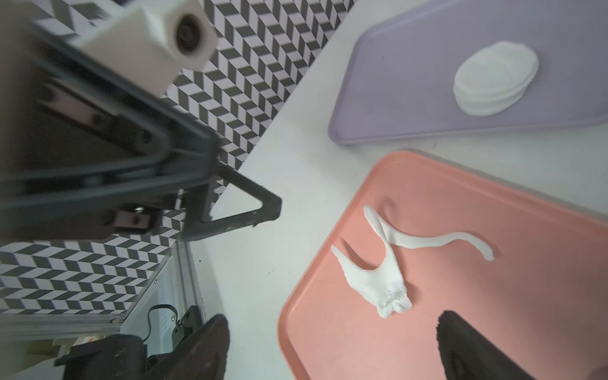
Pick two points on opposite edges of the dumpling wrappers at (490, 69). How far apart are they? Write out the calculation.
True size ≈ 6.3 cm
Edges: (479, 50), (512, 105)
Apparent size = √((512 - 479)² + (105 - 50)²) = 64 px
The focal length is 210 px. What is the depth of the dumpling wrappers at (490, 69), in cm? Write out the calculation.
Distance = focal length · true size / apparent size = 210 · 6.3 / 64 = 20.7 cm
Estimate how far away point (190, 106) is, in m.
0.438
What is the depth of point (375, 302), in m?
0.213
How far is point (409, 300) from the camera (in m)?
0.198
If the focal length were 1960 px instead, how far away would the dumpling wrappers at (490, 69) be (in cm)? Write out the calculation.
Distance = focal length · true size / apparent size = 1960 · 6.3 / 64 = 192.9 cm
